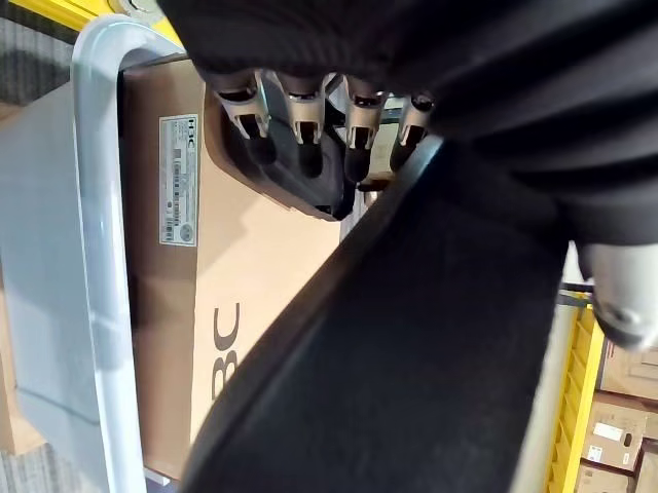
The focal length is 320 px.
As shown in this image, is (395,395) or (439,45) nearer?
(439,45)

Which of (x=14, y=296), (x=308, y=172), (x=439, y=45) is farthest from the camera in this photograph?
(x=14, y=296)

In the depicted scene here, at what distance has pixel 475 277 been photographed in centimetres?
9.6

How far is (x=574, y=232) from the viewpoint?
0.084 meters

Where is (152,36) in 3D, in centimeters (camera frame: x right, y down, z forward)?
(-17.7, -22.2, 31.0)

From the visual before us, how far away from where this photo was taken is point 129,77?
315 mm

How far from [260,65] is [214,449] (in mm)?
92

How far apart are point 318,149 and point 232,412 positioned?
0.112 m

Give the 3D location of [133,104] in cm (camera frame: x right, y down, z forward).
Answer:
(-19.9, -15.8, 31.6)

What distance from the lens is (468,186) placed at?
0.096m

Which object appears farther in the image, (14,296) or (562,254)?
(14,296)

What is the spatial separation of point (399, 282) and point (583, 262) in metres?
0.052

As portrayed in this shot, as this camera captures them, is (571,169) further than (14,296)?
No

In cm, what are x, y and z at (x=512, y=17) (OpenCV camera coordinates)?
(2.7, -3.8, 4.9)

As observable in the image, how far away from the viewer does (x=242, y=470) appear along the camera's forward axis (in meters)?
0.072

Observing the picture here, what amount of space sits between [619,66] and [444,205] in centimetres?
5.1

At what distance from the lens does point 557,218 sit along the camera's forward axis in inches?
3.37

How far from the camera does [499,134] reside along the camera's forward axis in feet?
0.213

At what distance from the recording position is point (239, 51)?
7.5 cm

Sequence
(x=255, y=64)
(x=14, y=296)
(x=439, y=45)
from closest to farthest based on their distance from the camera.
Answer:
1. (x=439, y=45)
2. (x=255, y=64)
3. (x=14, y=296)

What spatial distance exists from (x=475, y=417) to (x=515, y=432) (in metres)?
0.012

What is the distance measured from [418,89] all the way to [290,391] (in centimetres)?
7.4

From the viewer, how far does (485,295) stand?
0.315 feet
